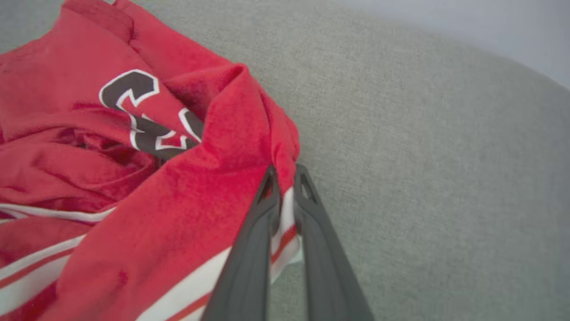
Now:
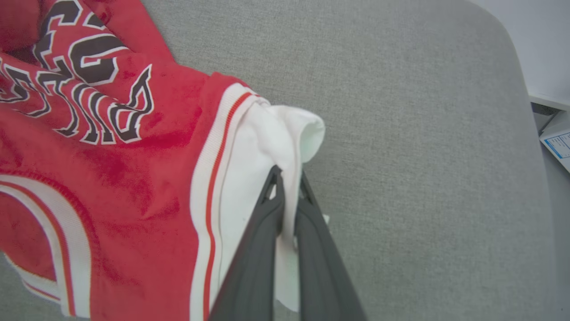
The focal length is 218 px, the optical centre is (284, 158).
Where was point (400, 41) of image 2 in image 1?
[476, 133]
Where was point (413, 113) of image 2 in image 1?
[484, 232]
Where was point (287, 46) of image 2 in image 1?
[345, 125]
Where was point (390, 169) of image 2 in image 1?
[447, 305]
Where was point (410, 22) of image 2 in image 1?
[489, 109]
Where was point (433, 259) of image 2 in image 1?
out of view
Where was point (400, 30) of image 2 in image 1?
[476, 118]
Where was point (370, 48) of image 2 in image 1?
[440, 139]
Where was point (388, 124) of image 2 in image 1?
[452, 244]
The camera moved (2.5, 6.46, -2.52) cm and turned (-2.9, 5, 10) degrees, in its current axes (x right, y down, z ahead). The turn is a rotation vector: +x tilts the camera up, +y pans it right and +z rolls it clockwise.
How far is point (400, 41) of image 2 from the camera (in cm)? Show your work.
Same point in image 1: (476, 133)
Lens distortion: too large to triangulate
Estimated depth: about 22.7 cm
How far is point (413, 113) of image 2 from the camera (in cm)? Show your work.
Same point in image 1: (484, 232)
Lens distortion: too large to triangulate
Estimated depth: about 20.2 cm
